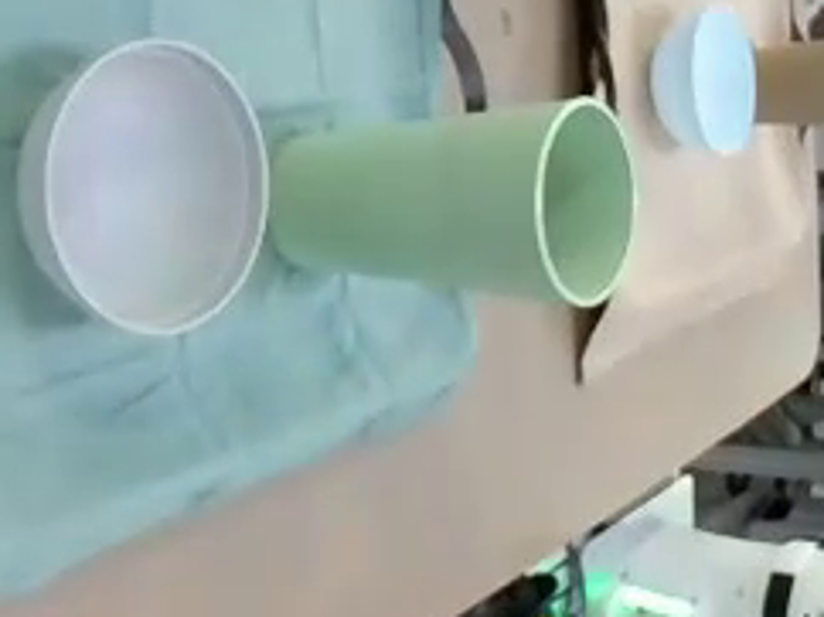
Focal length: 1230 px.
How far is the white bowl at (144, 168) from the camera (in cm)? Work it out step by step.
True size ~ 12.4 cm
Edge pixels: (143, 42), (143, 332)
Size in the image = 332 - 42 = 290 px
Depth = focal length * true size / size in the image = 1230 * 12.4 / 290 = 52.6 cm
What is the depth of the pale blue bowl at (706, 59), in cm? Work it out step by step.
True size ~ 11.1 cm
Edge pixels: (703, 11), (703, 148)
Size in the image = 148 - 11 = 137 px
Depth = focal length * true size / size in the image = 1230 * 11.1 / 137 = 99.7 cm
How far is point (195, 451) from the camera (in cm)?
60.7
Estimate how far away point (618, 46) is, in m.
0.938
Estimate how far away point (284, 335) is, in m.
0.670
